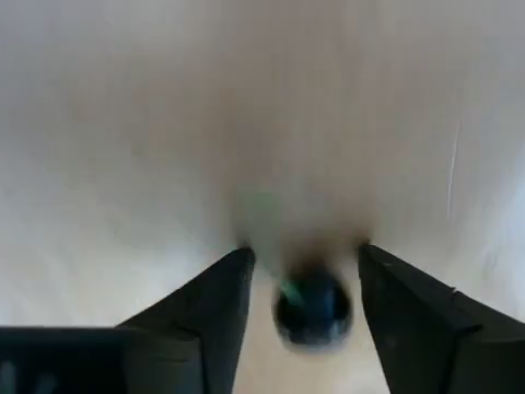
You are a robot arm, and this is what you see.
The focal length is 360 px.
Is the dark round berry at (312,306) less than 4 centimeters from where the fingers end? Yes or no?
Yes
